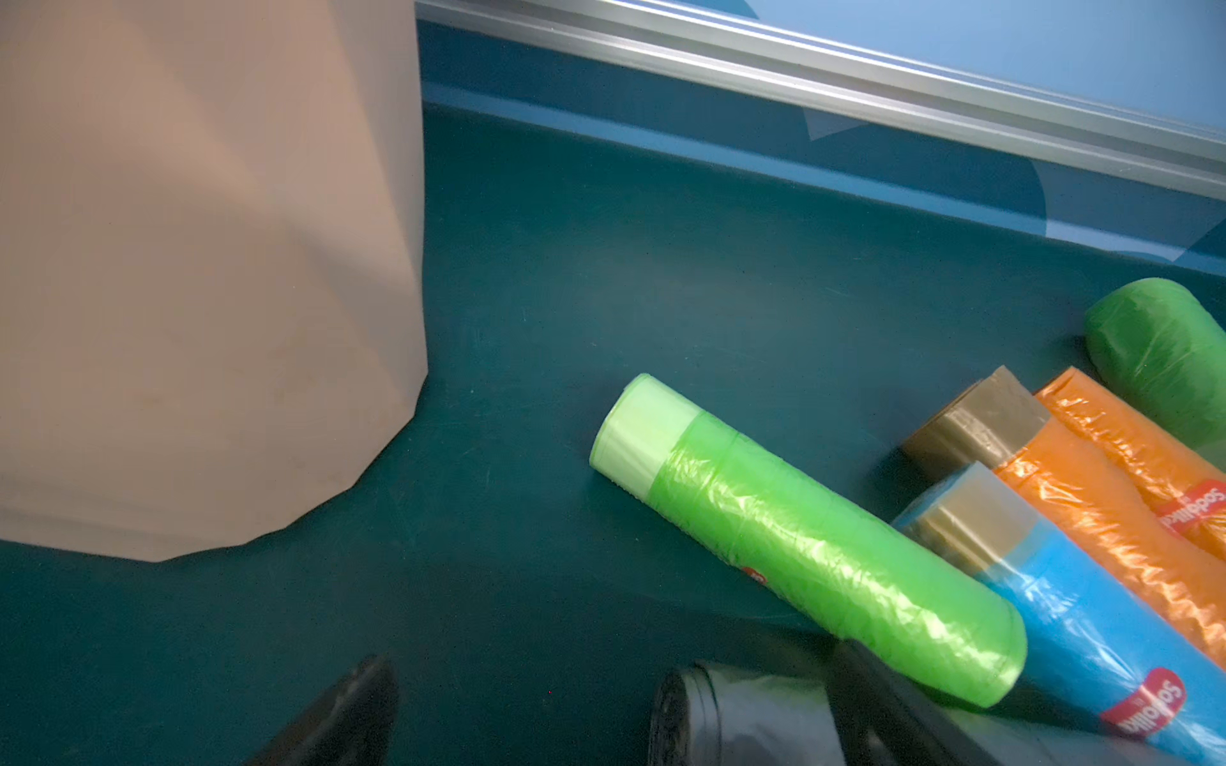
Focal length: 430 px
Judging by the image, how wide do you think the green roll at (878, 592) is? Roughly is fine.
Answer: approximately 4 centimetres
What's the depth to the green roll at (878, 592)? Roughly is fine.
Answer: approximately 14 centimetres
